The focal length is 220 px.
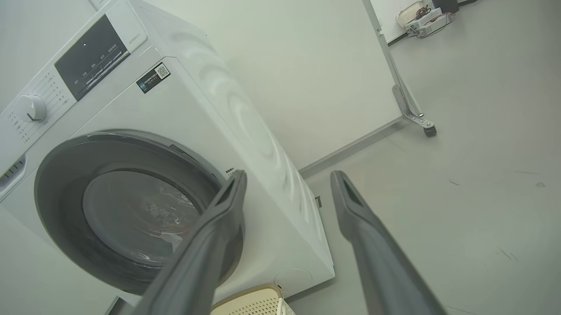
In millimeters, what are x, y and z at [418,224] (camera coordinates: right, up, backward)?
(365, -181, -561)

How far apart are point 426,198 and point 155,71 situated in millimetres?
721

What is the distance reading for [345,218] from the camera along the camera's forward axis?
8.7 cm

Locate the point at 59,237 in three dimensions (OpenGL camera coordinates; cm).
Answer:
(-48.3, -18.0, -45.5)

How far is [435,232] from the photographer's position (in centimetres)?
51.7

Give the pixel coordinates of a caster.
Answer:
[427,131]

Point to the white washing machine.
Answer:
[245, 123]

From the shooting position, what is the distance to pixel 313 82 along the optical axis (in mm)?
908

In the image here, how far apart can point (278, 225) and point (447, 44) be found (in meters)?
1.74

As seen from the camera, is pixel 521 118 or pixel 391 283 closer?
pixel 391 283

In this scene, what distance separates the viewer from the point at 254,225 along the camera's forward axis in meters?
0.48

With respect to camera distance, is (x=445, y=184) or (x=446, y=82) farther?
(x=446, y=82)

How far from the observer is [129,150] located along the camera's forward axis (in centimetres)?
38.2

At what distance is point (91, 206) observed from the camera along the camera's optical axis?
46.5 cm

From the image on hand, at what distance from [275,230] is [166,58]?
15.59 inches

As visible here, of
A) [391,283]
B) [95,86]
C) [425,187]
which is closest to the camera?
[391,283]

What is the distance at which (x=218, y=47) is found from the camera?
85.6 centimetres

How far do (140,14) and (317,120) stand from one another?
74.4 cm

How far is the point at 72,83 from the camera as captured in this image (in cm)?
36.5
